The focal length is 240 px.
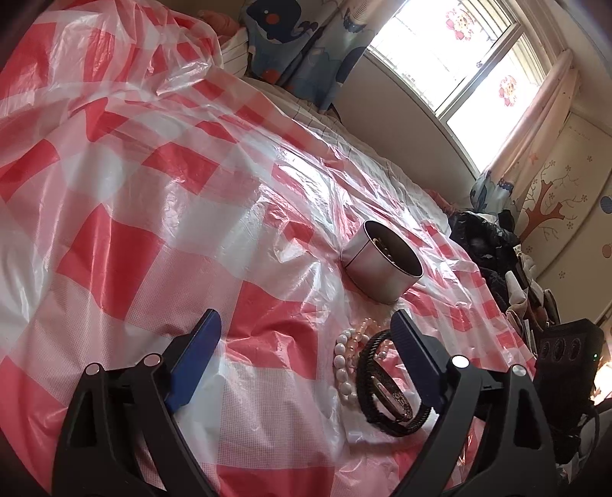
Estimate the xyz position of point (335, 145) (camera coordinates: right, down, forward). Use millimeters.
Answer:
(102, -334, 702)

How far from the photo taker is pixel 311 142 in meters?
0.501

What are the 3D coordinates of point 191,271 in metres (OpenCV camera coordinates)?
(-0.063, 0.012, 0.123)

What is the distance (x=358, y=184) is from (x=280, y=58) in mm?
593

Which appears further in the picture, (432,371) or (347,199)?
(347,199)

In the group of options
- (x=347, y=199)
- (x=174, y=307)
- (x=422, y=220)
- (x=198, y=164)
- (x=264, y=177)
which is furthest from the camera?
(x=422, y=220)

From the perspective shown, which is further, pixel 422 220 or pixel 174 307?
pixel 422 220

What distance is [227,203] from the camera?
0.571 feet

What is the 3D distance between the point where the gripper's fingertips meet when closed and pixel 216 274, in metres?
0.055

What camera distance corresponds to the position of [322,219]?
28.4 centimetres

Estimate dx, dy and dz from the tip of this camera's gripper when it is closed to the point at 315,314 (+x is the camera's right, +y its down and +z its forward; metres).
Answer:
(0.009, 0.012, 0.035)

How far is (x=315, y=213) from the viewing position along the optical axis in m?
0.281

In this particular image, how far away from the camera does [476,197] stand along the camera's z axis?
44.28 inches

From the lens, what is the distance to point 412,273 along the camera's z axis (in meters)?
0.278

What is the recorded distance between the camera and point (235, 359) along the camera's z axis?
10.8 centimetres

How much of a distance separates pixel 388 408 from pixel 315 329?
74mm

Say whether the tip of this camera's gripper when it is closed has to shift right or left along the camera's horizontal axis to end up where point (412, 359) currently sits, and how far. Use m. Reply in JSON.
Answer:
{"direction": "right", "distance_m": 0.047}

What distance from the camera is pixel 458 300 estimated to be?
370mm

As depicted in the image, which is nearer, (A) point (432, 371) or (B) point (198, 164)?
(A) point (432, 371)

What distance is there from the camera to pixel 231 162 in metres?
0.211

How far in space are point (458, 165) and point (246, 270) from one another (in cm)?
151.0

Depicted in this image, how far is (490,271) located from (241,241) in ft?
2.893

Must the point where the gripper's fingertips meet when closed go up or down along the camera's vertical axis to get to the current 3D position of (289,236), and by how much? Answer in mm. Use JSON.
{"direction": "up", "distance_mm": 45}

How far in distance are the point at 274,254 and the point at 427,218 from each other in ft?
2.819

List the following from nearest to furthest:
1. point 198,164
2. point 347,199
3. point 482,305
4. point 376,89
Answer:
point 198,164, point 347,199, point 482,305, point 376,89

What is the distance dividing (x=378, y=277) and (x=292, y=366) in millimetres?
151

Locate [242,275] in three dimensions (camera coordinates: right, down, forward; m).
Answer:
(-0.038, 0.016, 0.144)
